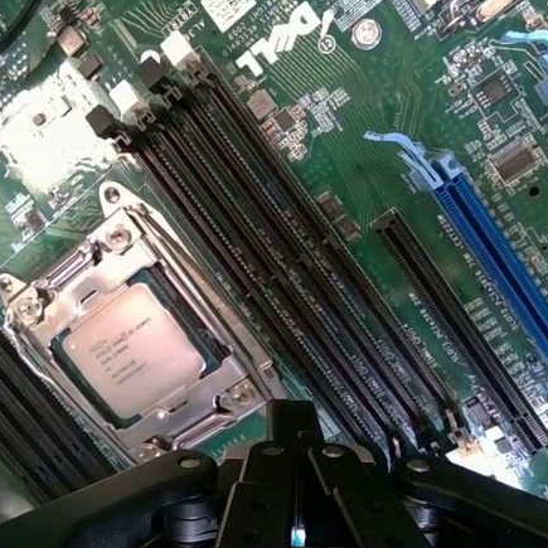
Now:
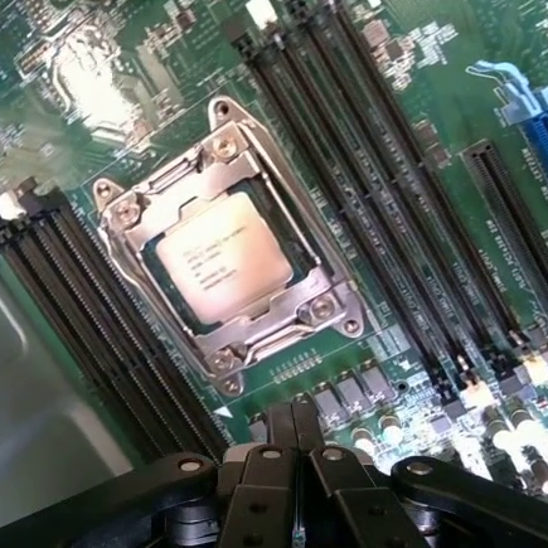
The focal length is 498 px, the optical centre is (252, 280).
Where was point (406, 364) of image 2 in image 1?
hidden
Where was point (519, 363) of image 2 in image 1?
[456, 447]
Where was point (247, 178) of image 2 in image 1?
[146, 267]
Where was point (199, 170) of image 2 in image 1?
[97, 261]
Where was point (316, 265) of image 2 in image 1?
[230, 353]
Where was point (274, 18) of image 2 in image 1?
[140, 104]
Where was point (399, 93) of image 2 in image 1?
[296, 165]
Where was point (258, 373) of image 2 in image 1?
hidden
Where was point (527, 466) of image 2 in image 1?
out of view
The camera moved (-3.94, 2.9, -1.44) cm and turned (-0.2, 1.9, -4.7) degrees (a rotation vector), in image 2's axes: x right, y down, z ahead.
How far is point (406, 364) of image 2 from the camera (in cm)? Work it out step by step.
Same point in image 1: hidden, so can't triangulate
Depth by eye ≈ 19.5 cm
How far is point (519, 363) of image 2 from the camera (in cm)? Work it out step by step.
Same point in image 1: (456, 447)
Lens distortion: small
Corrected for the turn = (456, 447) rotated by (0.2, -1.9, 4.7) degrees = (423, 458)
Shift in x = 423 - 519 = -96 px
Pixels from centre = 423 - 252 = 171 px
Depth = (focal length · move right - pixels from centre · move ahead) / shift = (498 · (-3.94) - 171 · (-1.44)) / (-96) = (-1962.12 - (-246.24)) / (-96) = -1715.88 / (-96) = 17.9 cm
